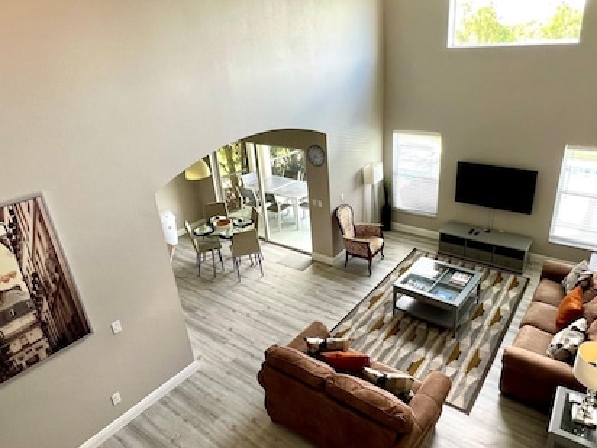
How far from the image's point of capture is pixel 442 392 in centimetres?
402

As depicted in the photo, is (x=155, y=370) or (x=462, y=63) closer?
(x=155, y=370)

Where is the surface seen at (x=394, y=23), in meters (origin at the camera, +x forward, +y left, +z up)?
(7.41, -1.84, 3.77)

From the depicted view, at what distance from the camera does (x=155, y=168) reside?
179 inches

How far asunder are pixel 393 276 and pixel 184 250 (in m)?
4.59

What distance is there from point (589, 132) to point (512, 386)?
429 cm

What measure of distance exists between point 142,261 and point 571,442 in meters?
4.60

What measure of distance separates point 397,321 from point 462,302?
104 centimetres

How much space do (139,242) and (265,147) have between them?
16.3 feet

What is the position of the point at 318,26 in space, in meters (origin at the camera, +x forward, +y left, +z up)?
(6.13, -0.32, 3.02)

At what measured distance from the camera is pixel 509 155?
272 inches

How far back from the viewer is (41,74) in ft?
11.7

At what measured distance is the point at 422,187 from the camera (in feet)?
27.2

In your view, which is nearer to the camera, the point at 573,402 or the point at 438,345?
the point at 573,402

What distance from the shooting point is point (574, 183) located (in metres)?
6.43

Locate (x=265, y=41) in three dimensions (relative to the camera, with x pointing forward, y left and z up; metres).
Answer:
(5.37, 0.41, 2.42)

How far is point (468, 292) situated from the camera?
18.6 feet

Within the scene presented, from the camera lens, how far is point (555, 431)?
349cm

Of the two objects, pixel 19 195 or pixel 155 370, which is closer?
pixel 19 195

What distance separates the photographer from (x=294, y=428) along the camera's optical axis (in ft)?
14.4

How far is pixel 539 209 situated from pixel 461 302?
9.19 ft

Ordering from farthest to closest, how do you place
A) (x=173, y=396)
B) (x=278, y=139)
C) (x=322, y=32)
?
(x=278, y=139) → (x=322, y=32) → (x=173, y=396)

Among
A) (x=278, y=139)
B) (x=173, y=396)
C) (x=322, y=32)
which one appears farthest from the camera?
(x=278, y=139)
